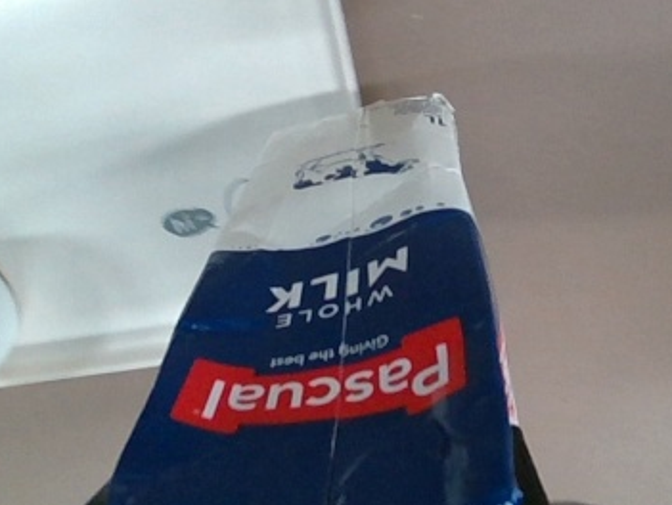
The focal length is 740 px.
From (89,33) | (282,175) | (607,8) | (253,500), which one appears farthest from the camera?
(89,33)

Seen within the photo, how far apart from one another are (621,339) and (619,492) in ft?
0.394

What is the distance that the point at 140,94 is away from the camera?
1.175 ft

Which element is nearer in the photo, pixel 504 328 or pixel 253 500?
pixel 253 500

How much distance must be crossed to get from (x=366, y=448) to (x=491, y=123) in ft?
0.868

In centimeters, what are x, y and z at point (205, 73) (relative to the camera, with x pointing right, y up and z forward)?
(-6.1, 8.5, 35.0)

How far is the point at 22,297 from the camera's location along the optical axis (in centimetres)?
42.6

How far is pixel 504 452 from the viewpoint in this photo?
0.373 feet

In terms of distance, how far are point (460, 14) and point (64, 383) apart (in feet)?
1.030

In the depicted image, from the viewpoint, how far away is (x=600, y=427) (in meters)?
0.446

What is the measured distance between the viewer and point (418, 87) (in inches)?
13.74

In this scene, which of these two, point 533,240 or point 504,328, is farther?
point 504,328

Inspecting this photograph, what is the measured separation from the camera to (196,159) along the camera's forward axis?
1.225 ft

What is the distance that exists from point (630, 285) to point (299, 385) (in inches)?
12.15

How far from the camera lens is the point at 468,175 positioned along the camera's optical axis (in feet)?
1.215

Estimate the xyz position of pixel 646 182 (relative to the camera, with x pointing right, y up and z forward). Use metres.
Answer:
(0.157, 0.035, 0.364)

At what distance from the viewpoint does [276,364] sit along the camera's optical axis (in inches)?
5.60

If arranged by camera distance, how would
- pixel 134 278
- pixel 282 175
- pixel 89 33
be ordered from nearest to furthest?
pixel 282 175 → pixel 89 33 → pixel 134 278

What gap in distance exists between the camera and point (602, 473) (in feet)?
1.524

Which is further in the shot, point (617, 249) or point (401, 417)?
point (617, 249)

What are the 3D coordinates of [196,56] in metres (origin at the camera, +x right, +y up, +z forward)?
(-0.065, 0.093, 0.346)

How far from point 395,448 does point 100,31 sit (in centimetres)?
28.8
